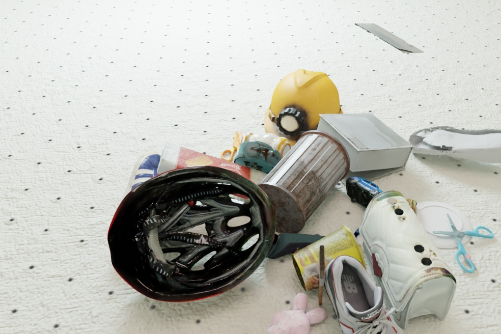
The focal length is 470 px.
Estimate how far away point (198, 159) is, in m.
0.944
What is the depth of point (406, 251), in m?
0.739
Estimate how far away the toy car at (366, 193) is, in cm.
96.5
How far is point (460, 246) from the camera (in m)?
0.893
